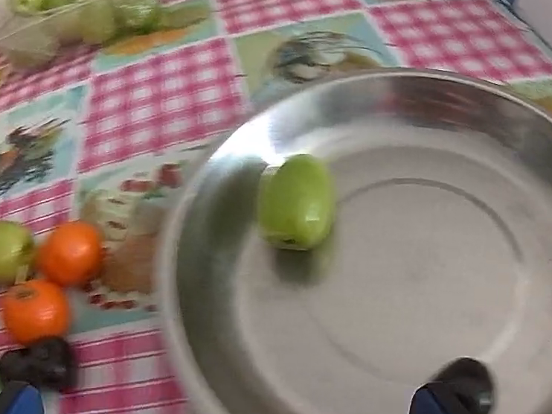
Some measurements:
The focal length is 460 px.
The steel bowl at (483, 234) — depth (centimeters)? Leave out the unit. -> 20
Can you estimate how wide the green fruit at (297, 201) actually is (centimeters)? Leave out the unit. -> 4
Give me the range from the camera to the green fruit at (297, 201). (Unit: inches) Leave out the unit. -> 8
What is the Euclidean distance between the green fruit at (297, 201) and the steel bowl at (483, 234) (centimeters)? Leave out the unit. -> 10
